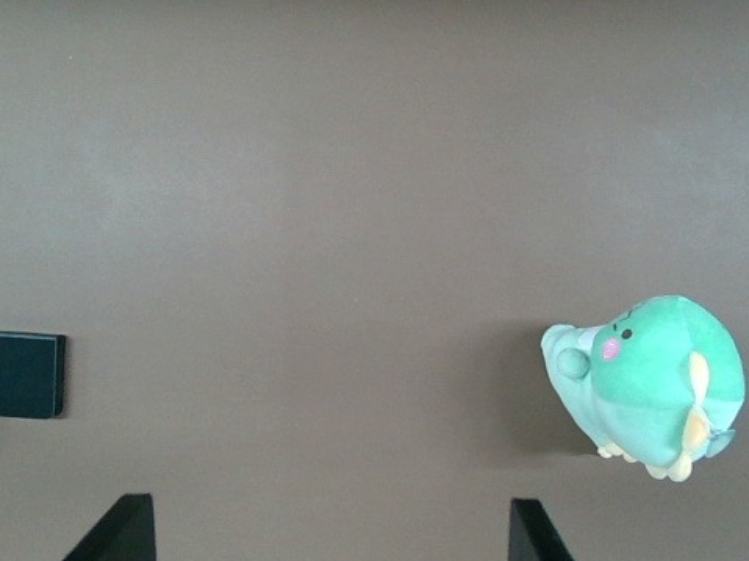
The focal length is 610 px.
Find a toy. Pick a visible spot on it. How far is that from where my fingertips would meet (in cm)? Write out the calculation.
Where the fingertips would meet: at (337, 513), depth ≈ 16.4 cm
Toy: at (649, 383), depth ≈ 41.7 cm
Forward = object depth - fingertip depth = 41.7 - 16.4 = 25.3 cm
Right of the fingertips ≈ 19.9 cm
Down from the fingertips ≈ 0.3 cm
Total distance = sqrt(forward^2 + right^2 + down^2) = sqrt(25.3^2 + 19.9^2 + 0.3^2) = 32.2 cm
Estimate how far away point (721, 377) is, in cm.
40.9
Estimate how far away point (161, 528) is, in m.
0.614
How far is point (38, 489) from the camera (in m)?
0.617
